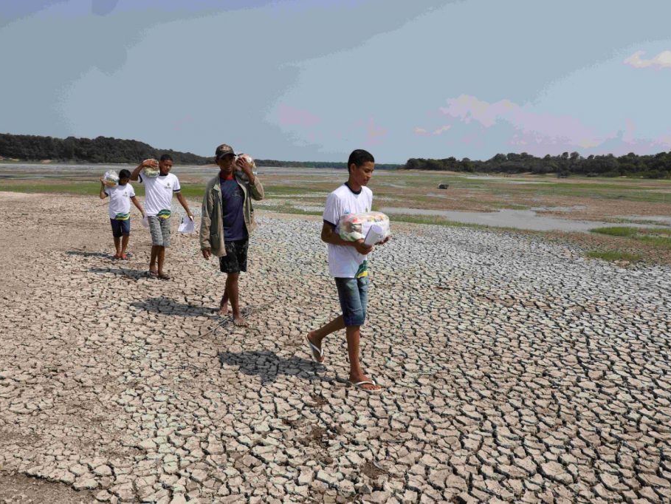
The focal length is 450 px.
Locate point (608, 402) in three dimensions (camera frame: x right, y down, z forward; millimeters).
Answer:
(3072, 1690, 5076)

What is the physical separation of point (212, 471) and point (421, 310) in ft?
16.7

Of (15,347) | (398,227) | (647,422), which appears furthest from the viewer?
(398,227)

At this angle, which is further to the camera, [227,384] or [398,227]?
[398,227]

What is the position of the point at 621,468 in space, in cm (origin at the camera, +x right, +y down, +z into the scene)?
(254, 192, 401)

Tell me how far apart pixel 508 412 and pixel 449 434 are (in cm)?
82

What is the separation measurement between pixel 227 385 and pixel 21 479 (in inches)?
82.6

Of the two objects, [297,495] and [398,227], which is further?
[398,227]

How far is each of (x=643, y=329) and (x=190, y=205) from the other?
23.9 m

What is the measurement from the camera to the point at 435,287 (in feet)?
31.8

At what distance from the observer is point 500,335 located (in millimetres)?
7049

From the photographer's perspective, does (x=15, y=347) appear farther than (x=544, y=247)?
No

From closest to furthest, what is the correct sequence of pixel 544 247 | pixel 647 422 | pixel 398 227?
pixel 647 422 < pixel 544 247 < pixel 398 227

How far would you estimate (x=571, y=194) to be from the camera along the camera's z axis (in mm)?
45826

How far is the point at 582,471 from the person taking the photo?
13.0 feet

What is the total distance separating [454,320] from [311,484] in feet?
15.0

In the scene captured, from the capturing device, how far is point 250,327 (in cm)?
706

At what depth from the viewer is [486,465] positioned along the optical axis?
4.02 meters

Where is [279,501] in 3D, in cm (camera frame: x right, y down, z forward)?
(-44, 196, 356)

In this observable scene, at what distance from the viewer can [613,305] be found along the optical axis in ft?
28.6

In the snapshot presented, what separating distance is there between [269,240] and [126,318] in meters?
7.64

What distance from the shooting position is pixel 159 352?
239 inches

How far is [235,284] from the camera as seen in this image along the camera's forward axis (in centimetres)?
683
